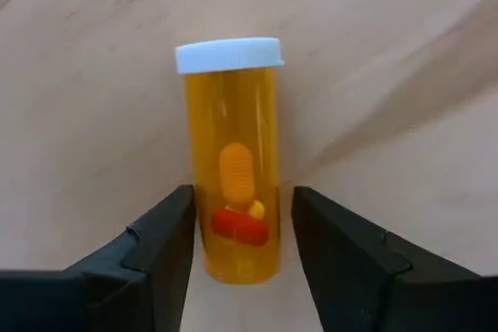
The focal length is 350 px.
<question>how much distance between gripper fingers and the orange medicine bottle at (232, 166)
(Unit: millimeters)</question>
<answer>23 millimeters</answer>
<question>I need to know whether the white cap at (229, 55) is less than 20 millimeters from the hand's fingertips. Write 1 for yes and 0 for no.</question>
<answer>0</answer>
